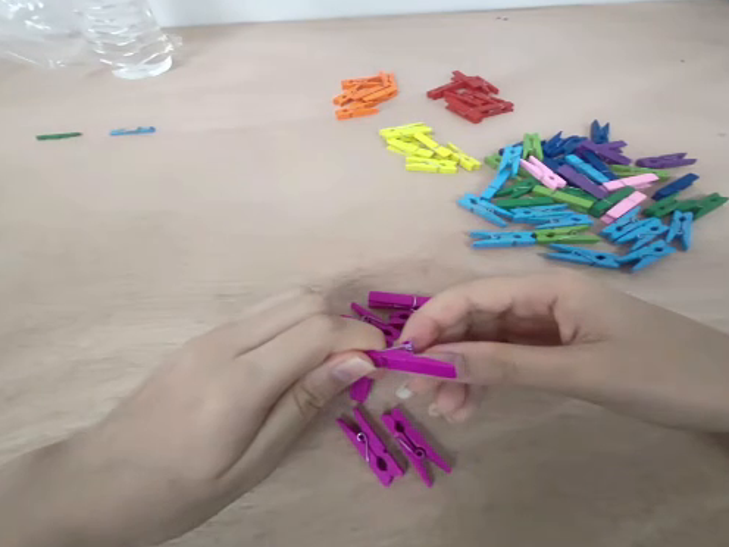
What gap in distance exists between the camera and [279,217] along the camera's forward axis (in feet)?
0.99

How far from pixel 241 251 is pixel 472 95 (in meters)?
0.25

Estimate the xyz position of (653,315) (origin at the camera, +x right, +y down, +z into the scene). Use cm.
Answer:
(10.0, 1.6, 17.8)

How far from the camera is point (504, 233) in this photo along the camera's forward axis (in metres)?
0.28

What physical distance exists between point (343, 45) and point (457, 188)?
0.25 metres

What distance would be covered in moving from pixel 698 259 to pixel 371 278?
0.18m

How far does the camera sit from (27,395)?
0.26m

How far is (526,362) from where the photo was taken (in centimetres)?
17.6

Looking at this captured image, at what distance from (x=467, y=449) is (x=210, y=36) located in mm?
508

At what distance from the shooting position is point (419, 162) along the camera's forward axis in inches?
12.47

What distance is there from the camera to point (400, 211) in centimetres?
30.1

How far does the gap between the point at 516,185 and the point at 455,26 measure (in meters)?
0.29

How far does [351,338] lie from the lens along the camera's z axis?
0.18m

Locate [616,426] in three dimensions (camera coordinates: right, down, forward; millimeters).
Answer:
(105, 79, 232)

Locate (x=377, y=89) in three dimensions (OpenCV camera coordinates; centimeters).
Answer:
(1.2, -20.3, 36.1)

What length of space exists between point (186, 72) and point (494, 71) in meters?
0.28

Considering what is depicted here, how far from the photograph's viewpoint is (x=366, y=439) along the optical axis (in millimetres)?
229

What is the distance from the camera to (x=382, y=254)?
11.19 inches
